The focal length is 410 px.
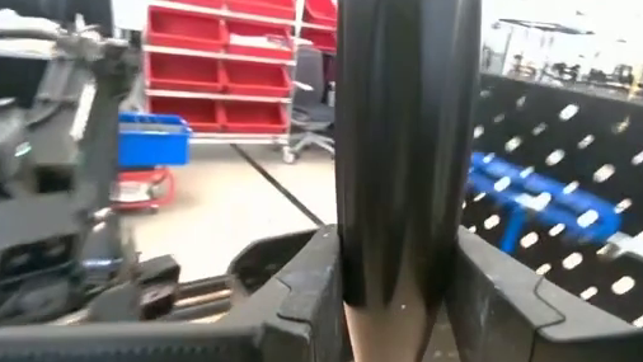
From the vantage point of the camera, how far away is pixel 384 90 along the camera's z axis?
7.5 cm

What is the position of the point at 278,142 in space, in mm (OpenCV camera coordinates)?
(-372, -342, 3701)

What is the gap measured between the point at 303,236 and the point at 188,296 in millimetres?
391

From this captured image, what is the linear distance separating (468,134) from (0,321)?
12.08 inches

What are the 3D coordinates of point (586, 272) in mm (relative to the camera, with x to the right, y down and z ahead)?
(133, 46, 196)

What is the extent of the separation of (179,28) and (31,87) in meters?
1.035

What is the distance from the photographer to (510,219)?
8.51 inches

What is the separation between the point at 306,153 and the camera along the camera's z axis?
4.026 meters

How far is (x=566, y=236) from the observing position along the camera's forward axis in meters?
0.205

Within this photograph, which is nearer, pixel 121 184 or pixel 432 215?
pixel 432 215

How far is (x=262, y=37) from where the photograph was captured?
10.949 feet

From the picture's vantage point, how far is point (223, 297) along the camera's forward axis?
661 millimetres

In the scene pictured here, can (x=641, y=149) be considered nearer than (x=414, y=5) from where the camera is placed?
No

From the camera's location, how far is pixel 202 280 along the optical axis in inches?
27.20

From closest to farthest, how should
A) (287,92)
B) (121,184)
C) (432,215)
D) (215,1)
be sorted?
1. (432,215)
2. (121,184)
3. (215,1)
4. (287,92)

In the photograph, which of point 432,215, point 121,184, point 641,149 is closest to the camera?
point 432,215

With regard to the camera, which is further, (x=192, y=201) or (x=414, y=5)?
(x=192, y=201)

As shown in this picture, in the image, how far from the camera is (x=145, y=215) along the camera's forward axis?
248.5cm

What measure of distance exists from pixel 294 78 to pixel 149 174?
1.565 metres

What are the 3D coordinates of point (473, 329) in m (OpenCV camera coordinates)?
(0.030, 0.029, 0.078)

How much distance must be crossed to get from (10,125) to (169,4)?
305.7cm

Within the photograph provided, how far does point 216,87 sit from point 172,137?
1.005 meters

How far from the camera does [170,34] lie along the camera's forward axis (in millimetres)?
3057
